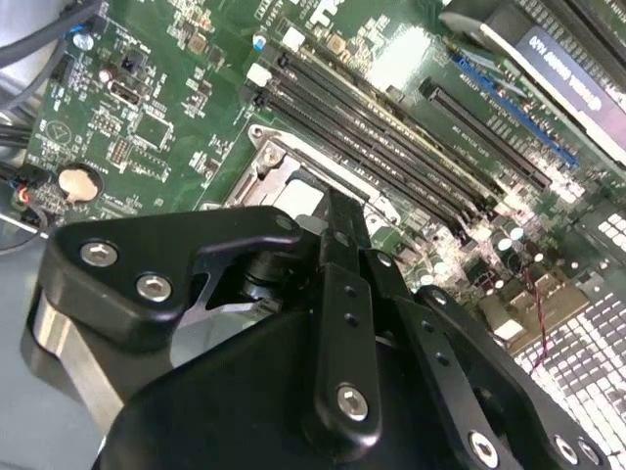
Pixel (x=119, y=405) lies at roughly 0.060 m from the camera.
From the camera's viewpoint, the closer of pixel (x=465, y=221) and pixel (x=124, y=361) is pixel (x=124, y=361).
Looking through the camera, pixel (x=389, y=94) is about 0.195 m away.
Seen from the camera, pixel (x=468, y=438) lies at a depth of 0.065 m.
In camera coordinates, pixel (x=30, y=185) has a depth of 0.202 m.
